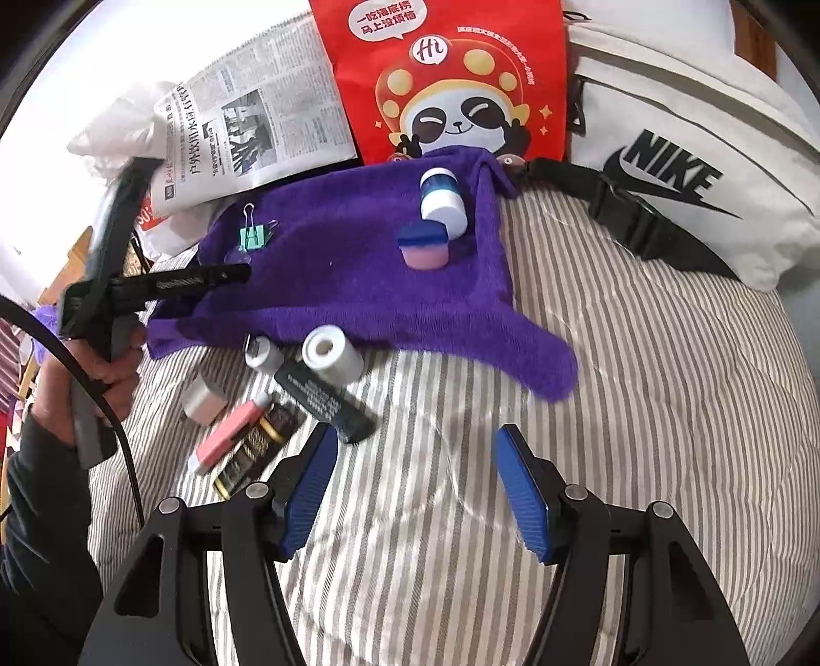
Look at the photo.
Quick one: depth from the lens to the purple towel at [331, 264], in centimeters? I'd say 26.5 centimeters.
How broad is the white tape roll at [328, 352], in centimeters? roughly 2.7 centimeters
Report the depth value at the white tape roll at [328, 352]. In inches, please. I'd estimate 7.5 inches.
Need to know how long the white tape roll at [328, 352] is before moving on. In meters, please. I'd guess 0.040 meters.
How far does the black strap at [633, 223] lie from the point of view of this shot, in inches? 7.8 inches or so.
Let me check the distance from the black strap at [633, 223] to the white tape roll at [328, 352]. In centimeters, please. approx 25.5 centimeters
